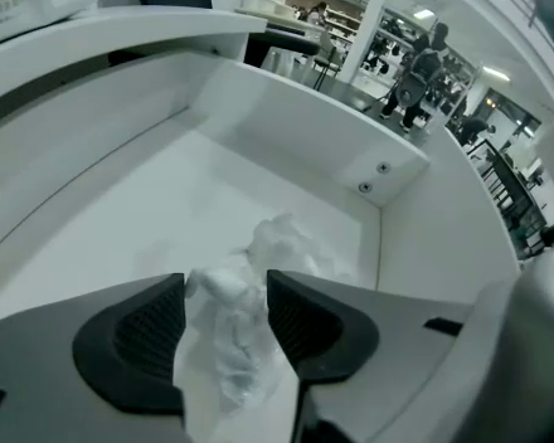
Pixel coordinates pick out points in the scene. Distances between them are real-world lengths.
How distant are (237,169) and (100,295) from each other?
156mm

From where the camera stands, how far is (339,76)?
2.895 meters

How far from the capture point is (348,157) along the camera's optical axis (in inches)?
7.77

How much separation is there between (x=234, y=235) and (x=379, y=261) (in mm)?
146

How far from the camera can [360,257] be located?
18.5 centimetres

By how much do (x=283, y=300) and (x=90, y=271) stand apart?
12.8 centimetres

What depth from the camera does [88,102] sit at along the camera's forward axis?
0.080 metres

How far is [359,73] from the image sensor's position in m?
3.053

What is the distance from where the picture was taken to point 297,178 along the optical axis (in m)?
0.204

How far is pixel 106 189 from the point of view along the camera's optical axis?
118 millimetres

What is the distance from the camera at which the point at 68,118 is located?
0.233 ft

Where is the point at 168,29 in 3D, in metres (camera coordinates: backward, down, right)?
(-0.062, -0.109, -0.056)

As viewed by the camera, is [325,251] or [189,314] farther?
[325,251]

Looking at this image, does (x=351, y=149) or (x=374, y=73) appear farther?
(x=374, y=73)

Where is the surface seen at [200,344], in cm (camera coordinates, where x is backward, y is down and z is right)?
(-10.7, 8.0, -4.4)

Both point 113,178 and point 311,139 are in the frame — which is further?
point 311,139

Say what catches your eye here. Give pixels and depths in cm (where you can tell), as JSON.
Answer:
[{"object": "crumpled wad", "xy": [229, 351]}, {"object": "drawer floor", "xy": [142, 195], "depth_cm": 13.1}]

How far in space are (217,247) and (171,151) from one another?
0.365 ft
